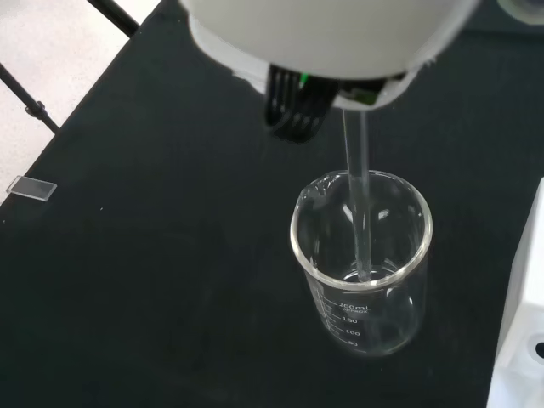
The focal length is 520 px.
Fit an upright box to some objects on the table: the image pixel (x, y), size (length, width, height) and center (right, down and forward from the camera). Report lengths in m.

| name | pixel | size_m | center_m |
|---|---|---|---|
| clear glass beaker | [378, 316] | [0.066, 0.066, 0.100] | [0.052, 0.039, 0.289] |

